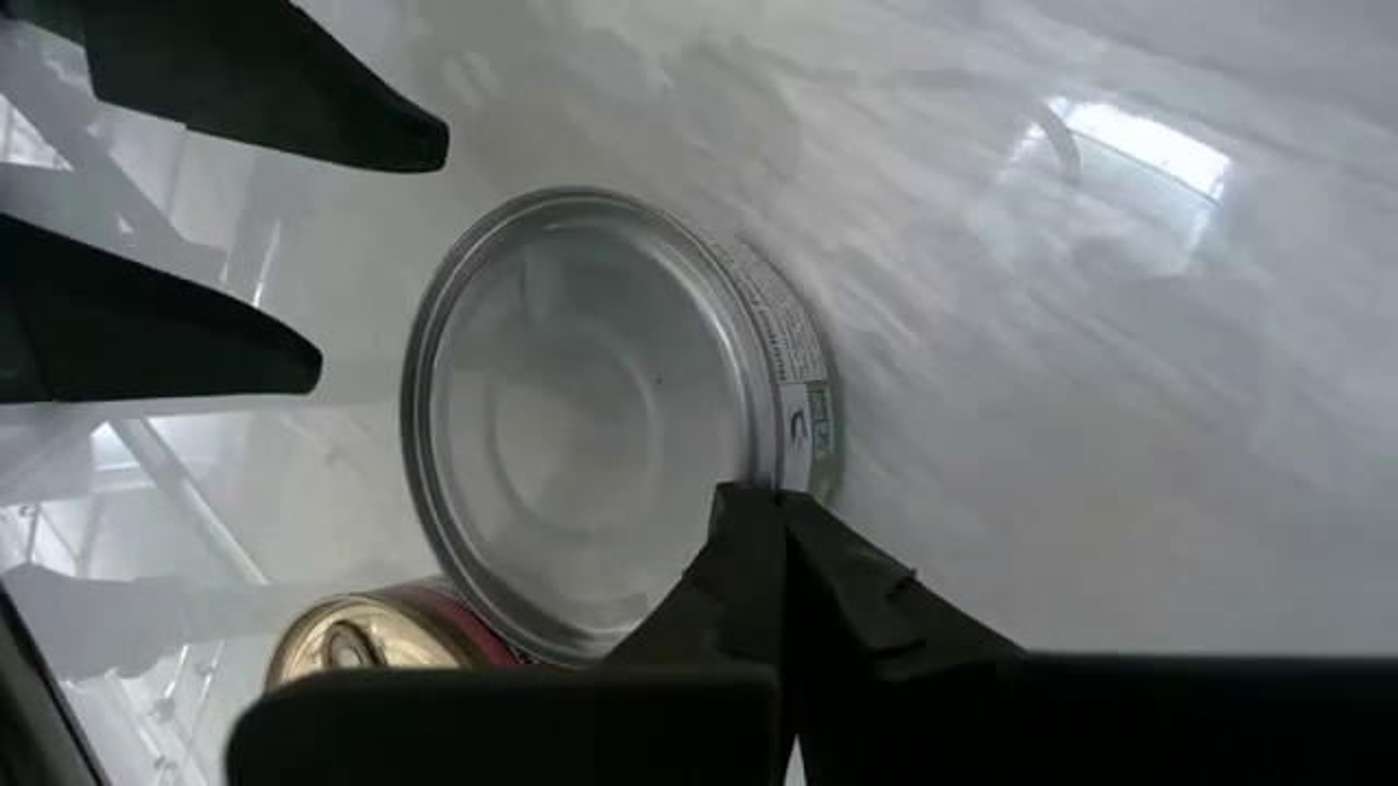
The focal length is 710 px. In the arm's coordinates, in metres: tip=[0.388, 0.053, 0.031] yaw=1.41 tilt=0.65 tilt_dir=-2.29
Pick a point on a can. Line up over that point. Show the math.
Can: at (619, 385)
Going straight down, the gripper lands at: (846, 493)
Gap right in the image ≈ -0.027 m
Gap up in the image ≈ 0.020 m
Image right, in the arm's axes = (cos(yaw), sin(yaw)) = (cos(1.41), sin(1.41)) = (0.160, 0.987)
Image up, in the arm's axes = (-sin(yaw), cos(yaw)) = (-0.987, 0.160)
Move = gap right × image right + gap up × image up = -0.027 × (0.160, 0.987) + 0.020 × (-0.987, 0.160) = (-0.024, -0.023) m
Goal = tip + move = (0.388, 0.053) + (-0.024, -0.023) = (0.364, 0.030) m
Distance to move = √((-0.024)² + (-0.023)²) = 0.033 m
Lined up already (within 0.02 m)? 0.033 ≥ 0.02, so no
